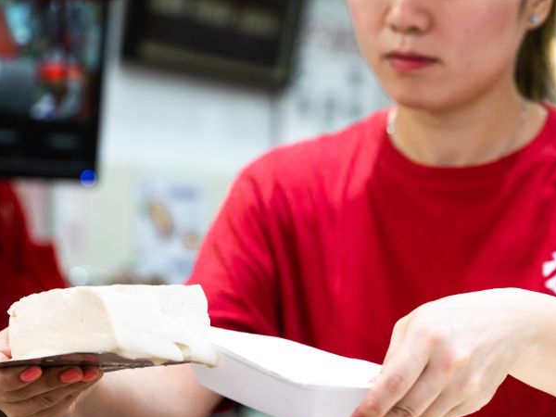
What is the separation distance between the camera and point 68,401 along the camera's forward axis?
3.97 ft

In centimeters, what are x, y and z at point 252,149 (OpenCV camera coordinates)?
(-7, -16, 339)

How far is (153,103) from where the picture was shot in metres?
3.17

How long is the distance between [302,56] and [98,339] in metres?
2.58

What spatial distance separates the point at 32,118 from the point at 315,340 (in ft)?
4.24

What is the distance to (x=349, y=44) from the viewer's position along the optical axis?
3617 millimetres

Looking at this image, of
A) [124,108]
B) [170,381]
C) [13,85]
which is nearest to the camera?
[170,381]

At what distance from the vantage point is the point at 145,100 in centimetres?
315

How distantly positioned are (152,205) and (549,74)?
1.58 metres

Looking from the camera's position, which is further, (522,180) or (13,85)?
(13,85)

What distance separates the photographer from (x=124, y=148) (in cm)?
310

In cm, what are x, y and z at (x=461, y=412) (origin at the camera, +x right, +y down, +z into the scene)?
(15, 17, 103)

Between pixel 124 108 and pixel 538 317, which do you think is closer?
pixel 538 317

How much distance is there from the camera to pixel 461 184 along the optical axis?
1539 millimetres

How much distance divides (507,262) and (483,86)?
0.22 metres

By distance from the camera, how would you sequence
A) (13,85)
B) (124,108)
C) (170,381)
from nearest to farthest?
1. (170,381)
2. (13,85)
3. (124,108)

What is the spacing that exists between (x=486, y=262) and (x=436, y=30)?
11.2 inches

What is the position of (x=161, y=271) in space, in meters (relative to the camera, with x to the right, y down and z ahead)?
(-0.29, 0.16, 3.15)

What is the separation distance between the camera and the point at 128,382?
1.35 metres

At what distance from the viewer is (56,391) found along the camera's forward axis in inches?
45.9

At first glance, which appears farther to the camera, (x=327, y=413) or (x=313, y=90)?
(x=313, y=90)

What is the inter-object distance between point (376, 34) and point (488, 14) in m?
0.14

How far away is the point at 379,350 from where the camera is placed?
1501mm
